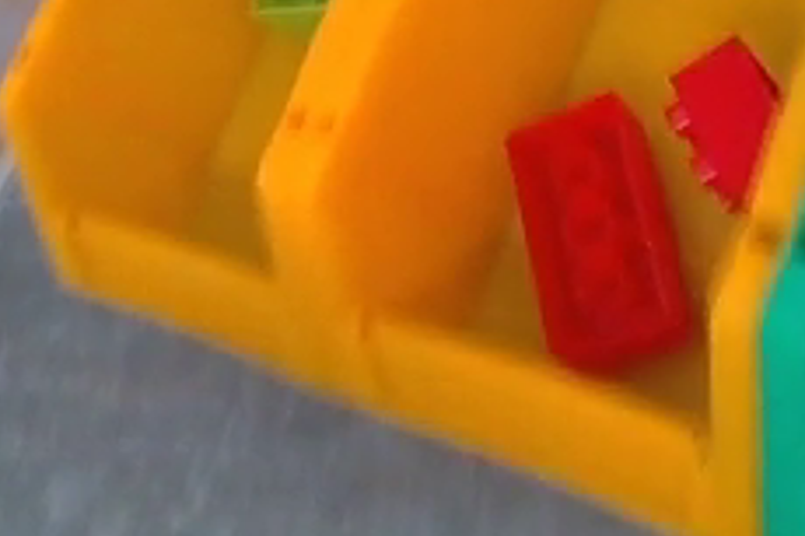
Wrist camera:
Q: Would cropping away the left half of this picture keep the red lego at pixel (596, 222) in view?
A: yes
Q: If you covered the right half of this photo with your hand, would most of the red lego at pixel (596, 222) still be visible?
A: no
